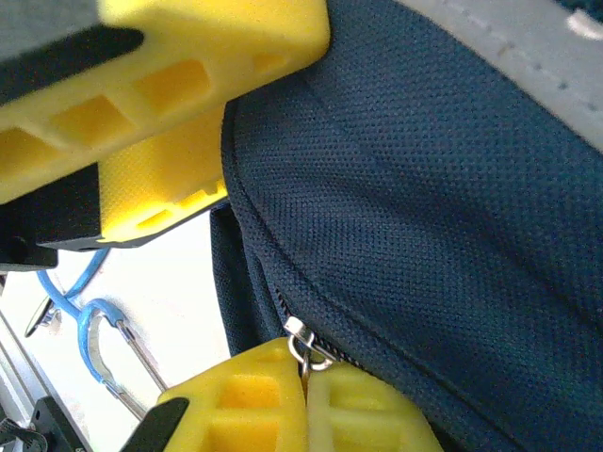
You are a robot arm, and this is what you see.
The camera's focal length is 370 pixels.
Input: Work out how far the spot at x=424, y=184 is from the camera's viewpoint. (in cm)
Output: 6 centimeters
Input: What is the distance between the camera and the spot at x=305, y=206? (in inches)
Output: 3 inches
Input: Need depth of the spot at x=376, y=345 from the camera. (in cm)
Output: 6 centimeters
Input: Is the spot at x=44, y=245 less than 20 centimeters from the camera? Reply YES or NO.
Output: YES
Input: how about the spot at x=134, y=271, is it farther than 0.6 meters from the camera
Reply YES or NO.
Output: NO
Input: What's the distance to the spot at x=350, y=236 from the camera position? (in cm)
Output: 7 centimeters
